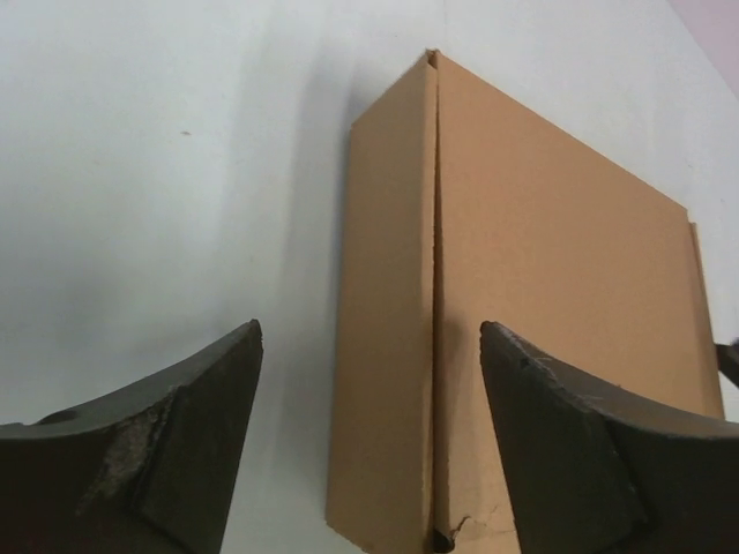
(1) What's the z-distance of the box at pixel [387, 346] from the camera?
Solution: 17.1 centimetres
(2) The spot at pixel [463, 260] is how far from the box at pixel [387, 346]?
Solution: 4.4 centimetres
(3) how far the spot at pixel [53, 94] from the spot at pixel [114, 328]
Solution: 8.4 centimetres
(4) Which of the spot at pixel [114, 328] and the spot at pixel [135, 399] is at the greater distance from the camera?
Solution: the spot at pixel [114, 328]
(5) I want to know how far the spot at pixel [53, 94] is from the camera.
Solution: 15.5 centimetres
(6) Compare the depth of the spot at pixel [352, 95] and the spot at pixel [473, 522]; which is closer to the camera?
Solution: the spot at pixel [473, 522]
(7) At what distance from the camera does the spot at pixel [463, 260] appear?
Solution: 17.1 centimetres
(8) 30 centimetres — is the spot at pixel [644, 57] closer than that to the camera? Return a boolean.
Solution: false
